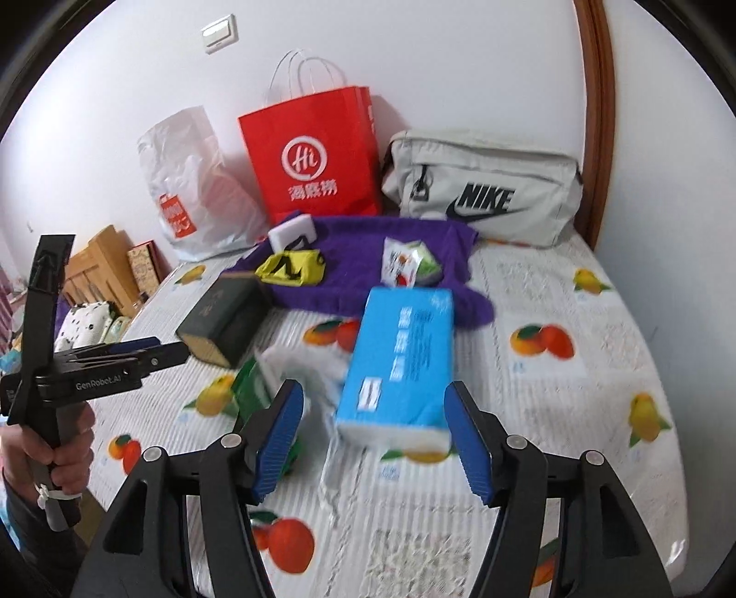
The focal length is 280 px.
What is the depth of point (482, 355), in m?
0.289
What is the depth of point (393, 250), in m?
0.363
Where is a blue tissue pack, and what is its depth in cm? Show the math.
Position in the image: (400, 359)
Opposite edges: (348, 366), (453, 371)
Apparent span = sqrt((453 - 348)^2 + (371 - 366)^2) = 105 px
Actual span ≈ 8.7 cm
Depth = focal length * actual span / apparent span = 280 * 8.7 / 105 = 23.2 cm
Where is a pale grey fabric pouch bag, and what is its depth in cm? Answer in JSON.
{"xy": [483, 184], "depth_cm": 39.7}
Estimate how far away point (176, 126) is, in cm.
33.0
